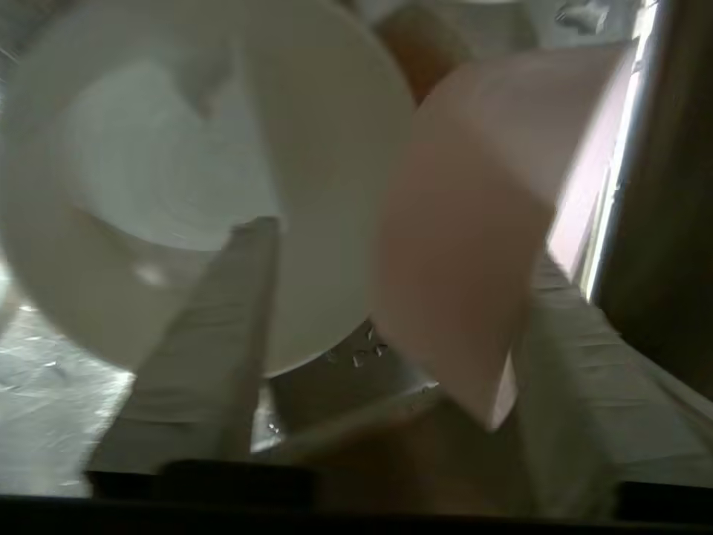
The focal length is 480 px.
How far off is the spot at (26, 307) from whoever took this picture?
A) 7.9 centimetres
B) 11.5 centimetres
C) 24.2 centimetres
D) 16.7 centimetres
D) 16.7 centimetres
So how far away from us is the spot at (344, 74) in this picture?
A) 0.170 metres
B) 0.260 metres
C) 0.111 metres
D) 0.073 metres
A) 0.170 metres
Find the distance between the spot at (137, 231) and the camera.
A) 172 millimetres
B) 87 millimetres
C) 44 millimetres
A) 172 millimetres
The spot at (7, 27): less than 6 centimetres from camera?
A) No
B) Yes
A) No
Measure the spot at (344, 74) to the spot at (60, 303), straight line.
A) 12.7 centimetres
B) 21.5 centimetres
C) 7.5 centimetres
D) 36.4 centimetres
A) 12.7 centimetres
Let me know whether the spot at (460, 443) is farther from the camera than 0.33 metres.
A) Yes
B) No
B) No
